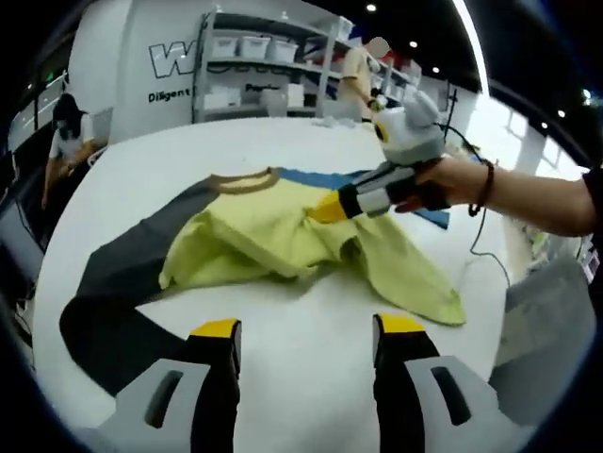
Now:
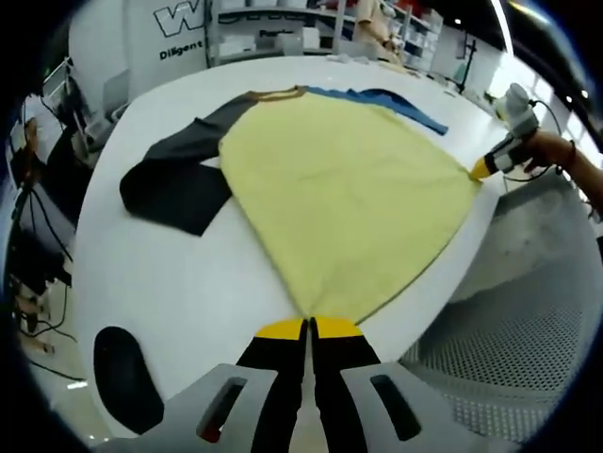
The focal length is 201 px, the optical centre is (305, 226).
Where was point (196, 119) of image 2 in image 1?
[143, 220]
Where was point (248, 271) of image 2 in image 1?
out of view
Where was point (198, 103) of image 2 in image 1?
[156, 180]
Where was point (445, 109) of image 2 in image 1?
hidden
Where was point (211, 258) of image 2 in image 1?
out of view
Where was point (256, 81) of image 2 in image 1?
[231, 151]
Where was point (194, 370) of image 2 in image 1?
out of view
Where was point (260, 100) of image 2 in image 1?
[222, 191]
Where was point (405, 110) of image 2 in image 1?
hidden
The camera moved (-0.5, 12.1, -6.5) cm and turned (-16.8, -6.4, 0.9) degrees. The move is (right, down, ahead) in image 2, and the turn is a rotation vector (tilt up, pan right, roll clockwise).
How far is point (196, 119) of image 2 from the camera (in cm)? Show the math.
Match in image 1: (143, 220)
Lens distortion: too large to triangulate
Depth by eye: about 28.3 cm
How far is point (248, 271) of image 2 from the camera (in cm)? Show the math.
Match in image 1: out of view, so can't triangulate
Depth by eye: about 15.5 cm
